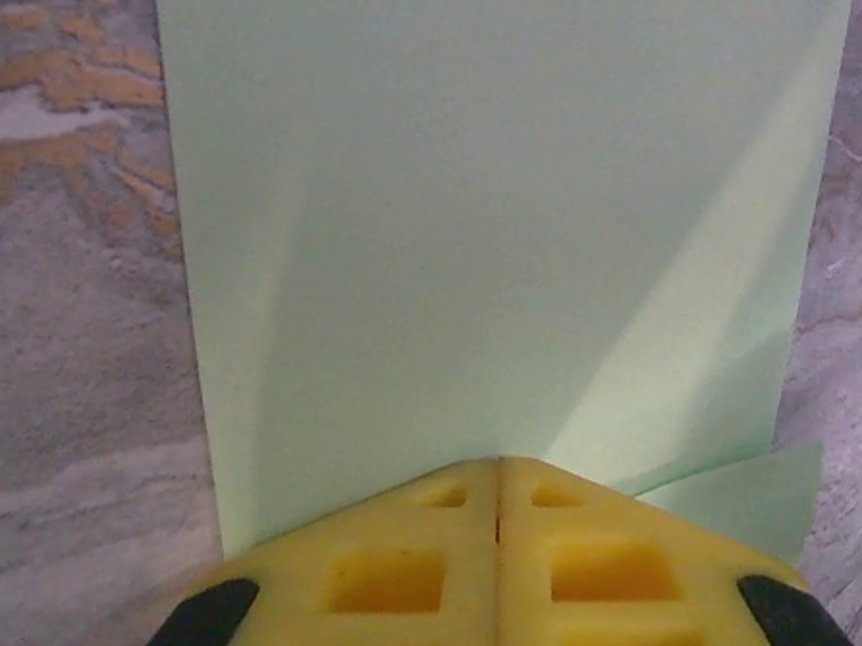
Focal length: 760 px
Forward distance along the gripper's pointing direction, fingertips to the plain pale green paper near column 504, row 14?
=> ~1.0 cm.
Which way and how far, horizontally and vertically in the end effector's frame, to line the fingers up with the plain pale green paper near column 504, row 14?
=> Right: 0.1 cm, up: 5.7 cm.
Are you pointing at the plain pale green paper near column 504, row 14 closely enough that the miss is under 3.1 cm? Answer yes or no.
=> No.
